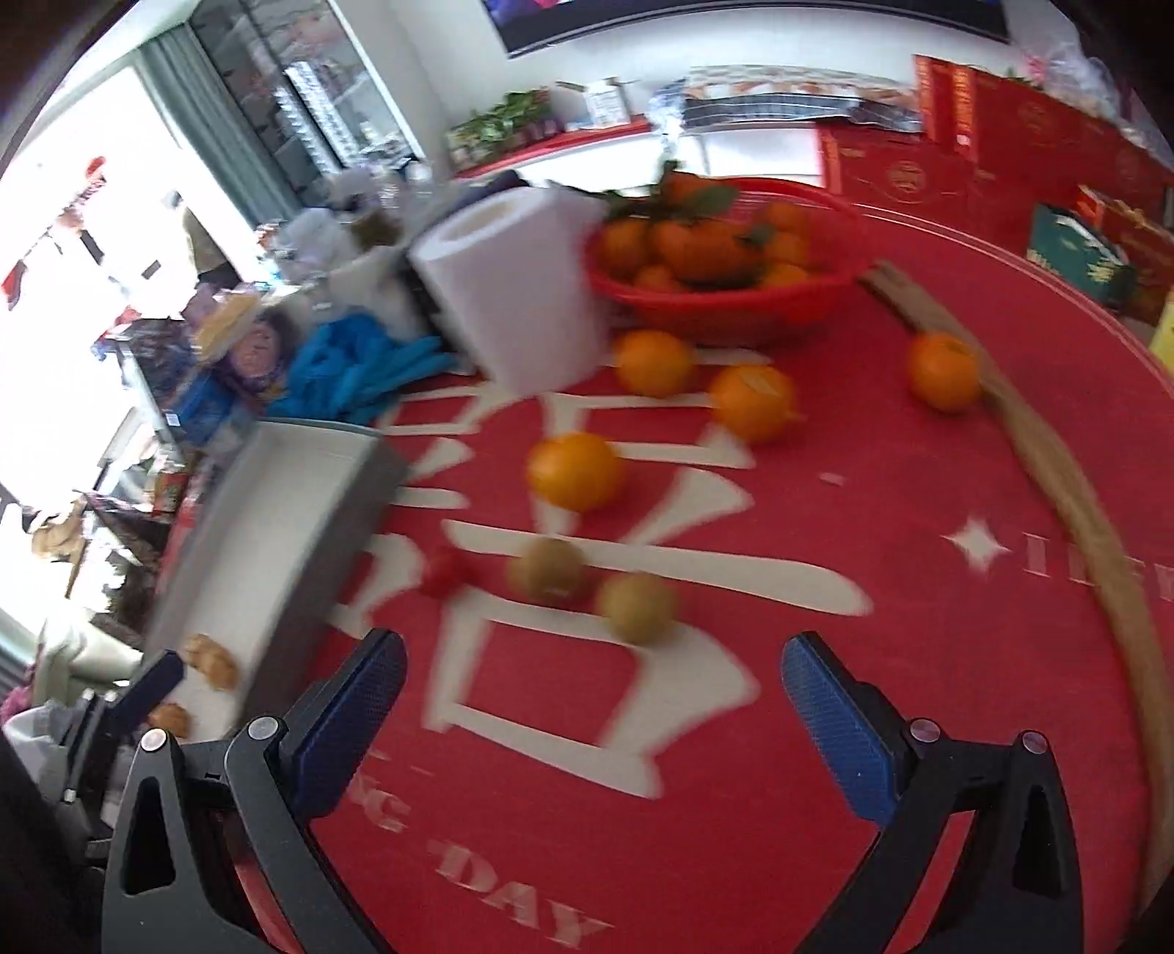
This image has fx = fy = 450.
Which is at a greater distance from the camera, the orange near <577, 472> or the peeled fruit near <637, 604>?
A. the peeled fruit B. the orange
B. the orange
how far away is the paper roll near <503, 266> from the camera in this shot
A. 187mm B. 124mm
A. 187mm
Does the width of the peeled fruit near <637, 604> exceed 10mm?
A. No B. Yes
B. Yes
Let's figure out how wide the orange near <577, 472> is.
A. 64mm B. 41mm
B. 41mm
